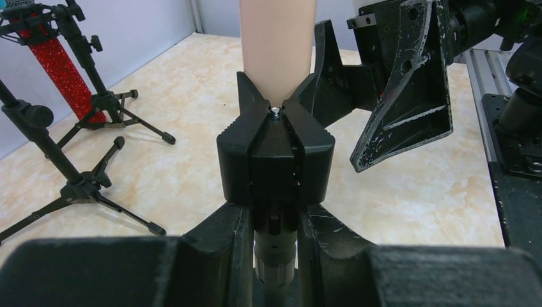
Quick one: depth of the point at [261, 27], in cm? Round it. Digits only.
12
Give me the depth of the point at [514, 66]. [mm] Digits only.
360
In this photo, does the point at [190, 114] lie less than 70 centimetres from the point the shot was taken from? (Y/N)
Y
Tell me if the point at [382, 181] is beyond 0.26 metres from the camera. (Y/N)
Y
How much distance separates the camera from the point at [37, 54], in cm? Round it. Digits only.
40
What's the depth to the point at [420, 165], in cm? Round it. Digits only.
39
